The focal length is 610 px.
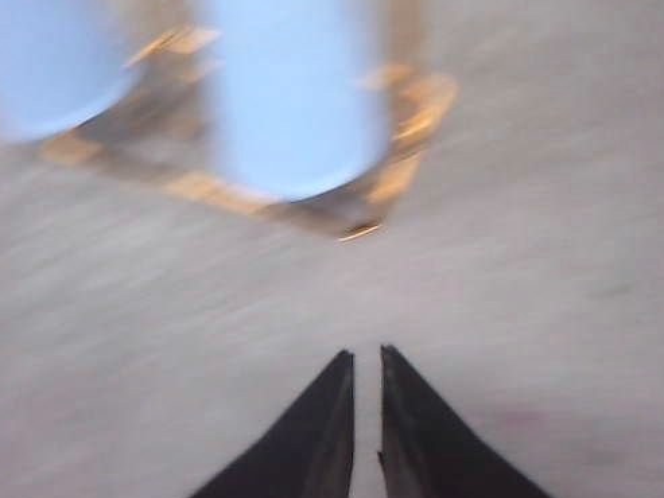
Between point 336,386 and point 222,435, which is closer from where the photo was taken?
point 336,386

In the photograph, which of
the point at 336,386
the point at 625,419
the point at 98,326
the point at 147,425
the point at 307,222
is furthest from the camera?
the point at 307,222

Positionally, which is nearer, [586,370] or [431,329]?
[586,370]

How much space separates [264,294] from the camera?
0.313 m

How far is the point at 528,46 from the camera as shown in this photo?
414mm

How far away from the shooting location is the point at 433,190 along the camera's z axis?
34.2 cm

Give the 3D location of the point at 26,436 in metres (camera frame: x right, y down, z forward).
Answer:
(-0.134, 0.083, 0.282)

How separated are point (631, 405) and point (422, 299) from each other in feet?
0.334

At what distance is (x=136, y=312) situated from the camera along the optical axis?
1.036 ft

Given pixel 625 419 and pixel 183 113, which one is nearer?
pixel 625 419

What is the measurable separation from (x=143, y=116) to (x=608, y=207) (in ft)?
0.977

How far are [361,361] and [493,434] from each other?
0.066 m

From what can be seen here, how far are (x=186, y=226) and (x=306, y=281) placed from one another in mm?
82

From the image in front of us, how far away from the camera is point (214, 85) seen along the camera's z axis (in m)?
0.275

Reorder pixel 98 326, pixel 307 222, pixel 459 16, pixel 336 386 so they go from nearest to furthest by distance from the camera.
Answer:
pixel 336 386 < pixel 98 326 < pixel 307 222 < pixel 459 16

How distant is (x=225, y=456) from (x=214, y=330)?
6.3 centimetres

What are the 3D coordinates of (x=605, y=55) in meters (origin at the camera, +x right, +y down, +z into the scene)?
(0.184, -0.130, 0.397)

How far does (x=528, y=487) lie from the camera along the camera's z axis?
0.250 ft

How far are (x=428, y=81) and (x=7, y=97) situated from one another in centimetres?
24.9

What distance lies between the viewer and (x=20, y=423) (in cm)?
28.7

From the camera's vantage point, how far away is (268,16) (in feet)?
0.783

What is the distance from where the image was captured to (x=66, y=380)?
0.297 metres

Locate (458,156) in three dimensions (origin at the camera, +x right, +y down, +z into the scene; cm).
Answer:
(7.5, -5.5, 35.7)
